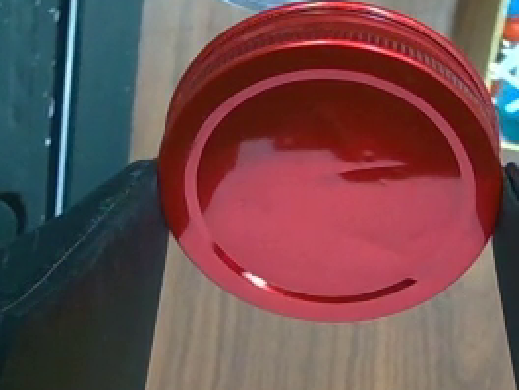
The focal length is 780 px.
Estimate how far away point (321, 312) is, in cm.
15.0
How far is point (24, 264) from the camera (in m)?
0.094
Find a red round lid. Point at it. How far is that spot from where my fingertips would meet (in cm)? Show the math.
Where the fingertips would meet: at (330, 178), depth ≈ 14.9 cm
Red round lid: at (333, 162), depth ≈ 13.6 cm
Forward = object depth - fingertip depth = 13.6 - 14.9 = -1.3 cm
Right of the fingertips ≈ 0.1 cm
Down from the fingertips ≈ -0.4 cm
Straight-line distance = √(forward² + right² + down²) = √((-1.3)² + 0.1² + (-0.4)²) = 1.4 cm
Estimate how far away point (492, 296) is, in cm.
36.7
